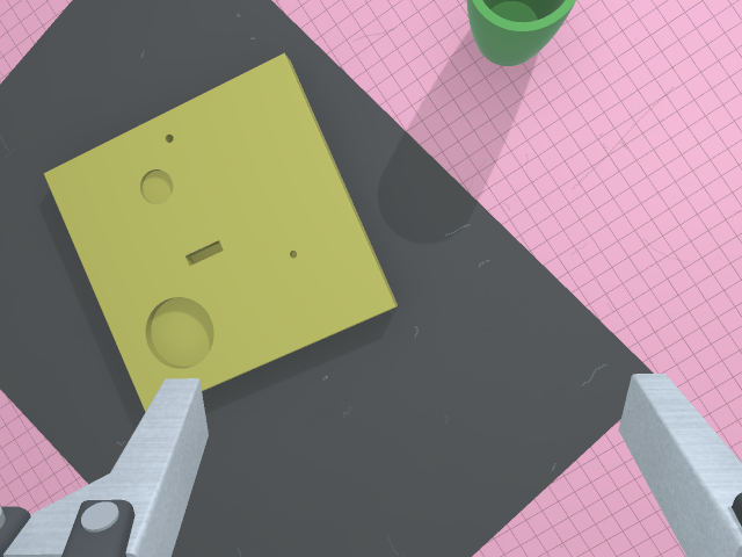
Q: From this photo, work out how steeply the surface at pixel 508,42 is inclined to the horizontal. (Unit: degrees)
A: 88
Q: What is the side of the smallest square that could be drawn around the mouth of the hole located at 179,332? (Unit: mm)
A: 40
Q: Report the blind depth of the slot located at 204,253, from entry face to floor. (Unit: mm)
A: 8
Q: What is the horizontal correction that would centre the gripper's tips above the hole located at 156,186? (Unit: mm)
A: 170
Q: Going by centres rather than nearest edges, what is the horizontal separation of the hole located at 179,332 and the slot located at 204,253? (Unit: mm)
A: 47
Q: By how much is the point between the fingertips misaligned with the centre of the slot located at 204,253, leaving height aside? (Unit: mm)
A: 132
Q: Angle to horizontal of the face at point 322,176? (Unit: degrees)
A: 0
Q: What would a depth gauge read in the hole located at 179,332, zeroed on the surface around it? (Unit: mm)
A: 7
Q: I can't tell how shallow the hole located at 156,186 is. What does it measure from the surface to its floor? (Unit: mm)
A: 3
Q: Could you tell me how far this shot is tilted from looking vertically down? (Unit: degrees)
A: 7
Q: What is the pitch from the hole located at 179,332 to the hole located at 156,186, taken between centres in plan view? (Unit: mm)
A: 83
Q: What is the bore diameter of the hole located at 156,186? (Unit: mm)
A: 19
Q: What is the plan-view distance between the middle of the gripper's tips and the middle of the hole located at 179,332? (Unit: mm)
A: 144
